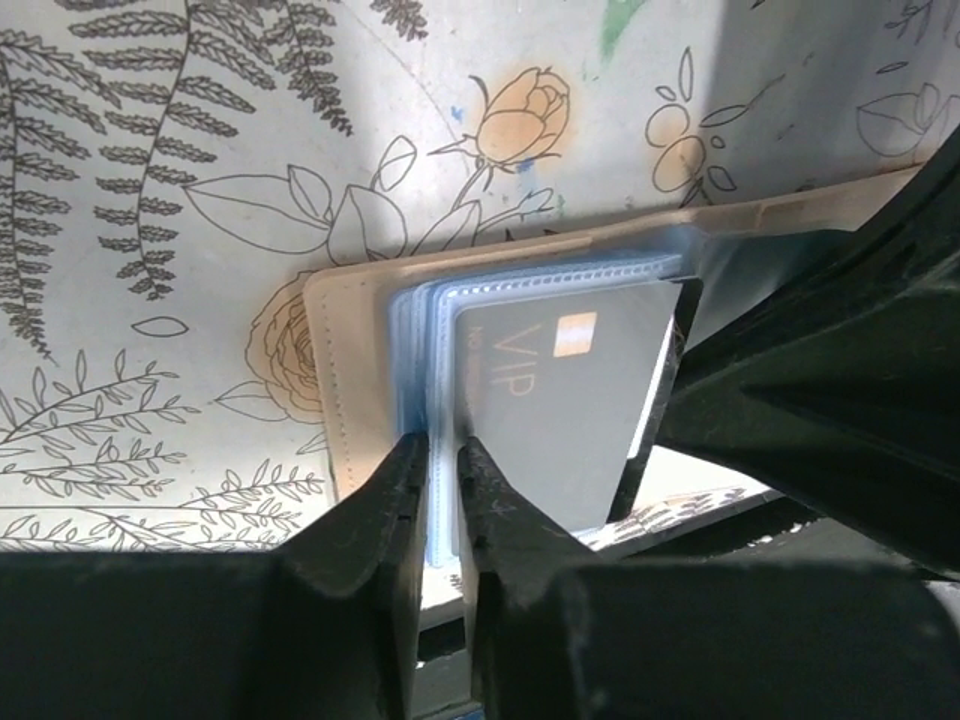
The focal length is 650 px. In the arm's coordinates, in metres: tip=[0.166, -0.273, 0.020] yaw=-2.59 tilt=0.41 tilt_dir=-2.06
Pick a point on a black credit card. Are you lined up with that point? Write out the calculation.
Black credit card: pixel (555, 353)
Going straight down, the gripper lands at: (426, 418)
Offset right in the picture ~ 0.026 m
Offset up in the picture ~ 0.023 m
Picture right, in the arm's axes = (cos(yaw), sin(yaw)) = (cos(-2.59), sin(-2.59)) = (-0.852, -0.524)
Picture up, in the arm's axes = (-sin(yaw), cos(yaw)) = (0.524, -0.852)
Move = offset right * picture right + offset up * picture up = 0.026 * (-0.852, -0.524) + 0.023 * (0.524, -0.852) = (-0.010, -0.033) m
New position = tip + move = (0.166, -0.273) + (-0.010, -0.033) = (0.156, -0.306) m
Distance to move = sqrt((-0.010)**2 + (-0.033)**2) = 0.034 m
Lined up (within 0.02 m)? 0.034 >= 0.02, so no
